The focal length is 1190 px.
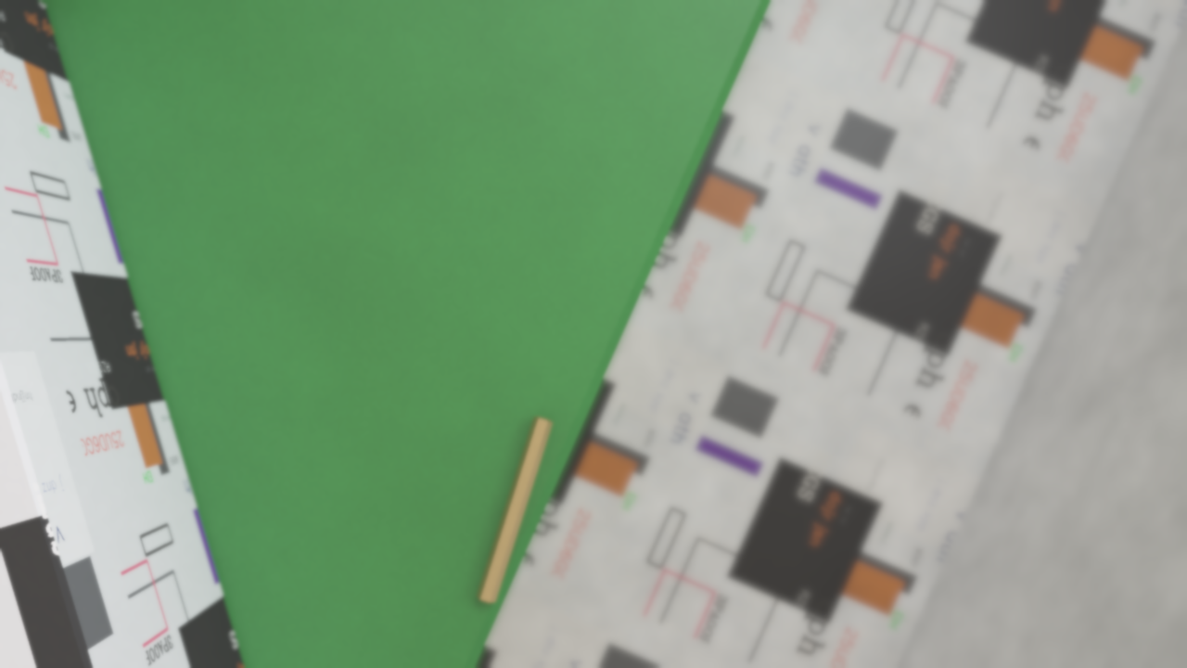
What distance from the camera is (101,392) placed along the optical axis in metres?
0.194

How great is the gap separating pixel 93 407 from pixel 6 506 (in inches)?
1.11

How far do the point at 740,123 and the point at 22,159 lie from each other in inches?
31.05

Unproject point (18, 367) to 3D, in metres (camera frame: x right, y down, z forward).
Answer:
(-0.082, 0.005, 0.169)

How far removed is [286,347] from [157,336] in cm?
2.4

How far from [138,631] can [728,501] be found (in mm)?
783

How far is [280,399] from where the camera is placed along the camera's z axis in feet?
0.726

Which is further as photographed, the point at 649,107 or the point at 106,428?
the point at 649,107

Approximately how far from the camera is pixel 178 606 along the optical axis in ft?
0.654

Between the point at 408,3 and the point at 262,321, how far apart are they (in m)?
0.065

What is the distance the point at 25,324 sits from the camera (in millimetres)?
175

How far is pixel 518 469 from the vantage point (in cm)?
21.9

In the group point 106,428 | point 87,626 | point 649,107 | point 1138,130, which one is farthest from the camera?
point 1138,130

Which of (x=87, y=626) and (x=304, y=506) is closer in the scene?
(x=87, y=626)

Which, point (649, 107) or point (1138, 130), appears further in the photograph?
point (1138, 130)

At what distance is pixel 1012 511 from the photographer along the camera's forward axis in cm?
85.3

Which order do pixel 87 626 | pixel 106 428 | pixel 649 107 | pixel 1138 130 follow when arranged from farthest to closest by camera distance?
pixel 1138 130
pixel 649 107
pixel 106 428
pixel 87 626

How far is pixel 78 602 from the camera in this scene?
6.55 inches

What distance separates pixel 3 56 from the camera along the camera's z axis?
0.641 ft

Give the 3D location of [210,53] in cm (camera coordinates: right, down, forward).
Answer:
(-7.1, -5.2, 22.1)

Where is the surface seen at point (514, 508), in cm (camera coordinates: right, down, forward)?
(-1.5, 3.2, 21.8)

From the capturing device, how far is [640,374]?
0.940 m

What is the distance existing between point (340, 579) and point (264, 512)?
0.74 inches
